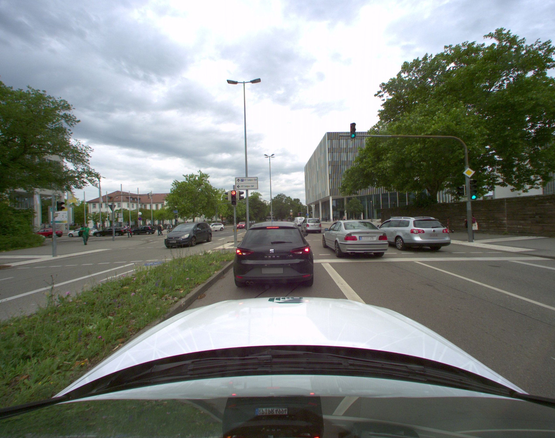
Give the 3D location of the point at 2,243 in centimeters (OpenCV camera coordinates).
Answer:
(-1856, 165, 1475)

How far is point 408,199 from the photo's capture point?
57.7 m

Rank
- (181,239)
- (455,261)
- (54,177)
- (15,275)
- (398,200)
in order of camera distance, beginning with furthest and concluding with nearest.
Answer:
(398,200)
(54,177)
(181,239)
(15,275)
(455,261)

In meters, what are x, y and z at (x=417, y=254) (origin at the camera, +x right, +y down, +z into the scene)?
(5.45, 1.37, 8.07)

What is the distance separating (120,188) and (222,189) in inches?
1304

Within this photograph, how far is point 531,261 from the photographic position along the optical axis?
6440 millimetres

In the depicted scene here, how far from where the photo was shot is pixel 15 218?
16594 mm

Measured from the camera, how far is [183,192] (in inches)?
1772

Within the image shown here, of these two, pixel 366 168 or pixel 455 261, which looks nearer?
pixel 455 261

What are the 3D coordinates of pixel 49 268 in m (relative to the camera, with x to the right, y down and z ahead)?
(-9.26, 1.99, 8.86)

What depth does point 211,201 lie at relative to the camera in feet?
155

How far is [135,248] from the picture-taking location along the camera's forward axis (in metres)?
15.4

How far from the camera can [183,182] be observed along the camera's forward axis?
4506 cm

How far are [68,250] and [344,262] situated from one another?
1879cm

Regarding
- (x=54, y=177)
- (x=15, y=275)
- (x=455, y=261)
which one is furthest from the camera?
(x=54, y=177)

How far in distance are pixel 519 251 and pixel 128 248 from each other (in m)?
22.1

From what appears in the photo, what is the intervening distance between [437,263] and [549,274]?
2.26 m

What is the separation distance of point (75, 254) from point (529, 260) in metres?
21.6

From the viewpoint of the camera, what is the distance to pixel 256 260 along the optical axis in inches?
166

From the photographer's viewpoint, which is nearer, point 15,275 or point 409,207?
point 15,275

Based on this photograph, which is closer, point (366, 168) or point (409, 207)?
point (366, 168)

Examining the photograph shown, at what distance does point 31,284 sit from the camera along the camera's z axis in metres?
6.05

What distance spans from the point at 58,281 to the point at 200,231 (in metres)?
9.29
